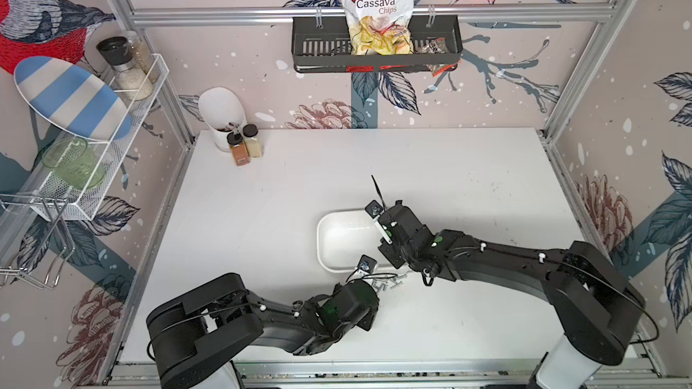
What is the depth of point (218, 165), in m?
1.18
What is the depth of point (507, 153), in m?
1.19
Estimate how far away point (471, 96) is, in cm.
120.0
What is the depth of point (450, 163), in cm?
116.8
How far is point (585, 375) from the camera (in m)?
0.55
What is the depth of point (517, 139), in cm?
122.9
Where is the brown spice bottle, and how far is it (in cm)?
(241, 155), 112.9 cm
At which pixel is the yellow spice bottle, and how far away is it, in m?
(252, 139), 1.121 m
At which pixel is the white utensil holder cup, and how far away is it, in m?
(221, 109), 1.129 m
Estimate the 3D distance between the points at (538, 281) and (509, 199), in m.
0.62
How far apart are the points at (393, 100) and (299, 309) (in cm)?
76.3
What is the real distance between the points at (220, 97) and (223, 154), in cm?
17.9
